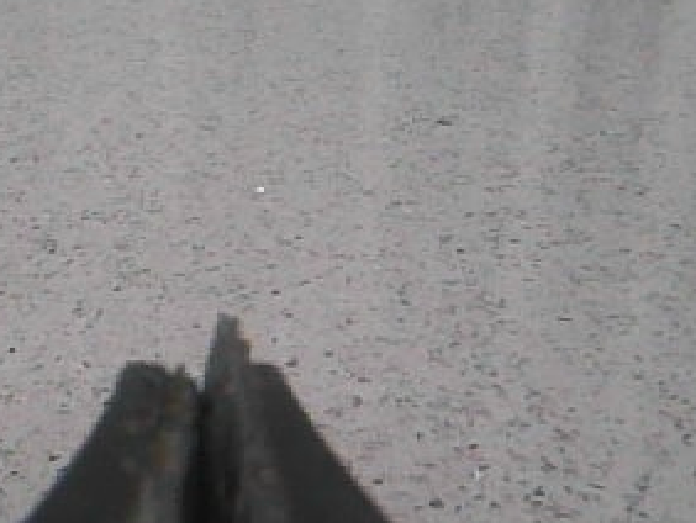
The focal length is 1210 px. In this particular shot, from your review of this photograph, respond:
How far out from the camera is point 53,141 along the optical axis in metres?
0.388

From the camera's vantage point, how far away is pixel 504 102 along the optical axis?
44.1cm

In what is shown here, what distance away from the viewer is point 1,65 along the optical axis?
454 millimetres

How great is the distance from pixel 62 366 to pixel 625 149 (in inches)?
8.43

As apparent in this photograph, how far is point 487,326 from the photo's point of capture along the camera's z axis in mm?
301

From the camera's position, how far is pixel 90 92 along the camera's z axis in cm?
43.1

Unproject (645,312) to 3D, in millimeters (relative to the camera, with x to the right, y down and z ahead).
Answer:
(73, 12, 313)

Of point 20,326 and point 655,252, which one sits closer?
point 20,326

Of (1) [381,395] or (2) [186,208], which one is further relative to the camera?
(2) [186,208]

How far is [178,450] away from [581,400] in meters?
0.189

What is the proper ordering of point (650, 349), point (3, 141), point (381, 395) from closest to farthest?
point (381, 395)
point (650, 349)
point (3, 141)

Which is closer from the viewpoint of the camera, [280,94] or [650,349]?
[650,349]

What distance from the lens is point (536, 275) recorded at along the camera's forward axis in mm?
327

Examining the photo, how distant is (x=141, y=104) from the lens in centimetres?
42.4

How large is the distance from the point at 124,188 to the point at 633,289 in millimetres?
146

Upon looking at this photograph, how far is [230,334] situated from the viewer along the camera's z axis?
0.128 m

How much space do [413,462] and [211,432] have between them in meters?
0.145

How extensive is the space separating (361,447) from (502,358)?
1.96 inches

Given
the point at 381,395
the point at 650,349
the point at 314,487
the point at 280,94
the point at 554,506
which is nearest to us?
the point at 314,487

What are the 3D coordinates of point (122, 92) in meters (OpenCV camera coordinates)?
(-0.082, -0.061, 0.433)

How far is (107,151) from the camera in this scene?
38.4 cm

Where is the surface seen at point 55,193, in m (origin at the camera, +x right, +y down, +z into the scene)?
(-0.087, -0.020, 0.354)

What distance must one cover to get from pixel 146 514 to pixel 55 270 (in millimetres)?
233
